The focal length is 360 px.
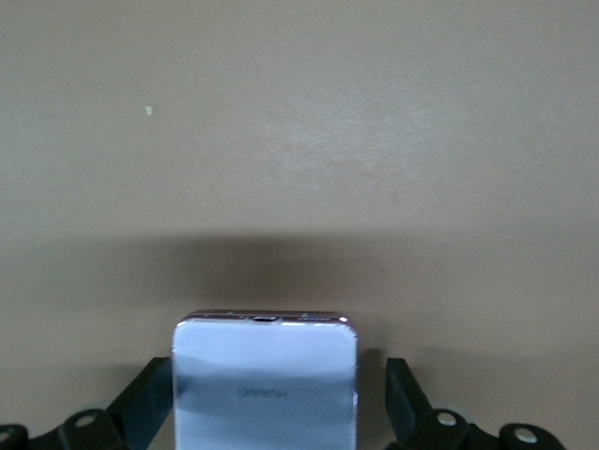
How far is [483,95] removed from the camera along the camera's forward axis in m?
0.150

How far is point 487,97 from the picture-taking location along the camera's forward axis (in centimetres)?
15.0

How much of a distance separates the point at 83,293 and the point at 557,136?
0.213 m

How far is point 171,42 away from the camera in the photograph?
0.148 m

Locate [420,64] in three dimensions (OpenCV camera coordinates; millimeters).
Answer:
(49, -68, 149)

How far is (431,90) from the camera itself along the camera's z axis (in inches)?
5.89

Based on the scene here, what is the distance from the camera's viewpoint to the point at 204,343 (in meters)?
0.142

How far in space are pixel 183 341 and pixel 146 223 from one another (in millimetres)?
52

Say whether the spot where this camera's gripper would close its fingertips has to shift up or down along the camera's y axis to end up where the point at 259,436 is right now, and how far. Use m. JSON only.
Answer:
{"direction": "down", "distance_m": 0.021}

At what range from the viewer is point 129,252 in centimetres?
15.6

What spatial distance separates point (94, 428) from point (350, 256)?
106 millimetres

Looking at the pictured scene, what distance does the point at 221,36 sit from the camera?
148 mm

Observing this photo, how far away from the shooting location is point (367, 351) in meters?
0.159

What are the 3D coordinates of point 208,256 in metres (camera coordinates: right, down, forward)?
(-0.041, 0.012, 0.156)

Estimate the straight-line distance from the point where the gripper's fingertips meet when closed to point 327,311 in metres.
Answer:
0.034

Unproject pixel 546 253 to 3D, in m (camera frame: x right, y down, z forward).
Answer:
(0.105, 0.010, 0.154)

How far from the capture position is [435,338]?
15.8cm

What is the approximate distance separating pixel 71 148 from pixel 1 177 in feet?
0.108

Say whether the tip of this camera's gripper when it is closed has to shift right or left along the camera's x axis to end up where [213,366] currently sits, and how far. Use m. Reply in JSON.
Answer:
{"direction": "left", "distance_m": 0.025}

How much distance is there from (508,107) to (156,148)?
0.486 feet

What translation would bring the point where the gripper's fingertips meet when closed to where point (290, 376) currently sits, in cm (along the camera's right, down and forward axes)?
(0.6, -0.4, -2.2)

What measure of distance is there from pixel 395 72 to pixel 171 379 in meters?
0.157
